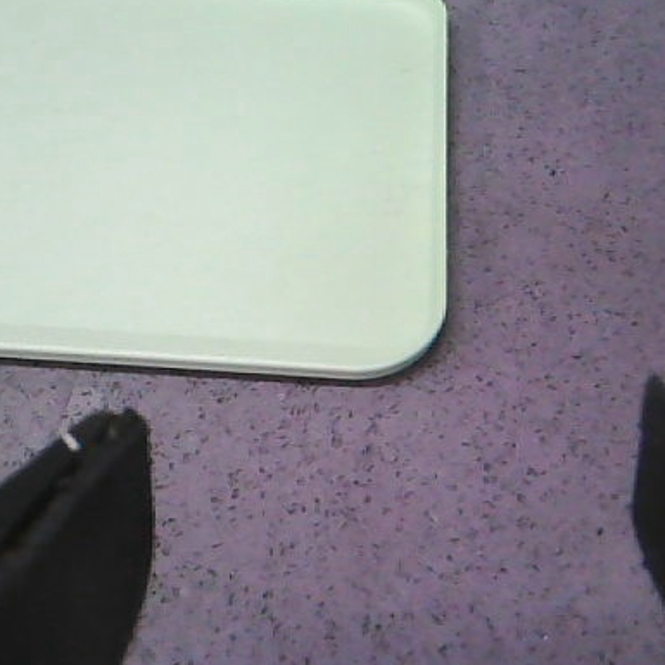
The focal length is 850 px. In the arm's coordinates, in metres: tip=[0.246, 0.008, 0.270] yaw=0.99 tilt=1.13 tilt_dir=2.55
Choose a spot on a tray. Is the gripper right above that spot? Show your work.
Tray: pixel (94, 159)
Where the gripper would land: below the picture
Gap right in the picture ≈ -0.127 m
Gap up in the picture ≈ 0.234 m
Picture right, in the arm's axes = (cos(yaw), sin(yaw)) = (cos(0.99), sin(0.99)) = (0.549, 0.836)
Picture up, in the arm's axes = (-sin(yaw), cos(yaw)) = (-0.836, 0.549)
Move = gap right × picture right + gap up × picture up = -0.127 × (0.549, 0.836) + 0.234 × (-0.836, 0.549) = (-0.265, 0.022) m
New position = tip + move = (0.246, 0.008) + (-0.265, 0.022) = (-0.019, 0.030) m
Distance to move = √((-0.265)² + 0.022²) = 0.266 m
Lined up (within 0.02 m)? 0.266 ≥ 0.02, so no
